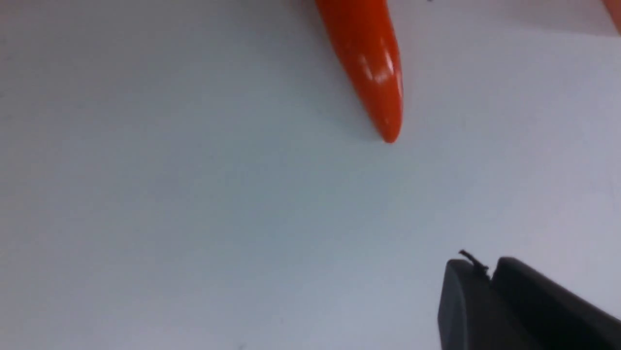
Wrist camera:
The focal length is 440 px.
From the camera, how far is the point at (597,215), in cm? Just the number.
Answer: 25.0
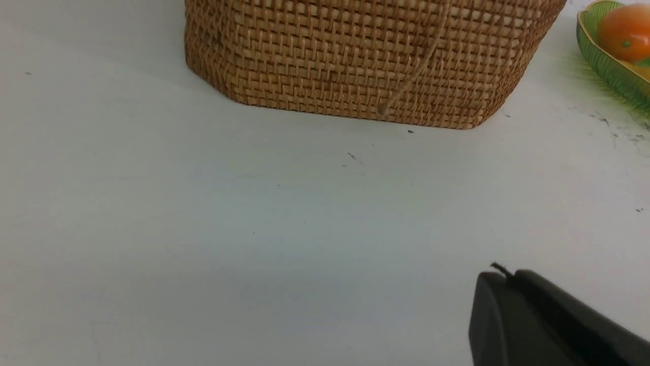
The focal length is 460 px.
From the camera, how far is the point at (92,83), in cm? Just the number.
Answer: 30.5
